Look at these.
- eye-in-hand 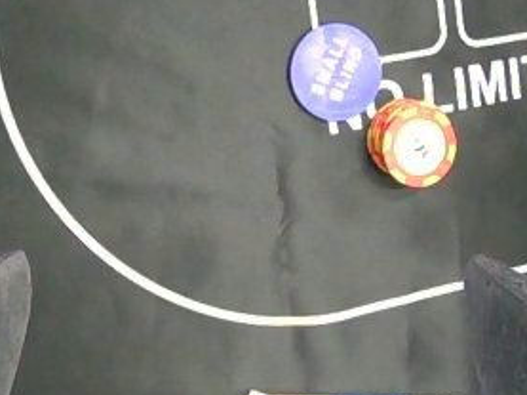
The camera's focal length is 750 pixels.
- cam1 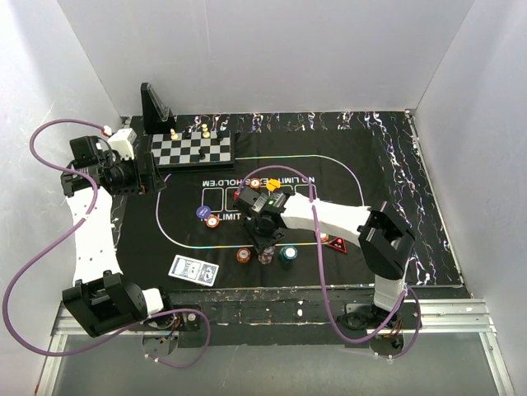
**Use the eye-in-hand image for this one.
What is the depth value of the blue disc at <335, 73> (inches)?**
14.5

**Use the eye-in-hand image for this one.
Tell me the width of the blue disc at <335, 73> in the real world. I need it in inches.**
1.9

